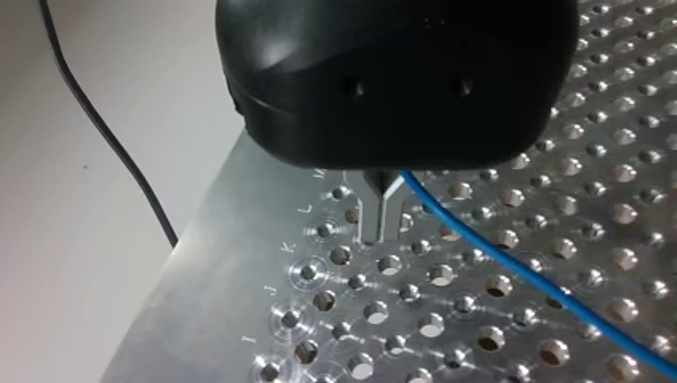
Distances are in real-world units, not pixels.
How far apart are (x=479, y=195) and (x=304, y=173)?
0.078 metres

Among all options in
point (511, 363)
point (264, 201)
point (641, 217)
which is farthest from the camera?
point (264, 201)

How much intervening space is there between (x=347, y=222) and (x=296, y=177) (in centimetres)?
3.6

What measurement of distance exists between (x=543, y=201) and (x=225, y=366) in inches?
5.34

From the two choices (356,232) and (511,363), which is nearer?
(511,363)

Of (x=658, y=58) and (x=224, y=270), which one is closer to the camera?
(x=224, y=270)

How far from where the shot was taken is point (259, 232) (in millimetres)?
207

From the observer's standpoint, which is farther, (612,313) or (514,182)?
(514,182)

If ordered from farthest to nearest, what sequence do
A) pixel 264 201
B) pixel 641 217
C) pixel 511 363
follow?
pixel 264 201, pixel 641 217, pixel 511 363

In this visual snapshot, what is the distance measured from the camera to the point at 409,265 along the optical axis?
186 millimetres

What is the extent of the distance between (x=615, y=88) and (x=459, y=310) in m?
0.130

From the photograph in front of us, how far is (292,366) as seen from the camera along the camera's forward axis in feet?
0.559

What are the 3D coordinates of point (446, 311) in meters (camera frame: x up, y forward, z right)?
(-0.038, 0.173, 0.037)

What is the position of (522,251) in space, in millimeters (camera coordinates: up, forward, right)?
(-17, 181, 67)

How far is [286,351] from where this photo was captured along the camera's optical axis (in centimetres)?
17.4

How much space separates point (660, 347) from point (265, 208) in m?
0.154

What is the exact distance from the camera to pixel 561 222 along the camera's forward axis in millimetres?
185

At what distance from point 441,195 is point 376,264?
0.041m

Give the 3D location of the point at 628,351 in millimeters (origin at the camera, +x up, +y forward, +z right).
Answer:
(-47, 156, 91)

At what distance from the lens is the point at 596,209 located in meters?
0.186

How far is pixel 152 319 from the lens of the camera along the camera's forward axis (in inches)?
7.49

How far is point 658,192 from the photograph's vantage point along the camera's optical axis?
186mm

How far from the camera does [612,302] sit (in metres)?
0.165
